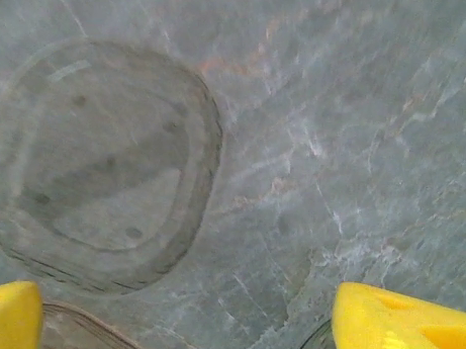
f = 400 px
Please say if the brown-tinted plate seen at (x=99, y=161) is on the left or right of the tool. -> Left
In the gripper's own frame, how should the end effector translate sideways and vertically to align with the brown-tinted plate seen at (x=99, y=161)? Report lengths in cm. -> Left 5.4 cm / down 3.9 cm
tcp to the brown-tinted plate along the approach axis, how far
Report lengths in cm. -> Approximately 14.8 cm
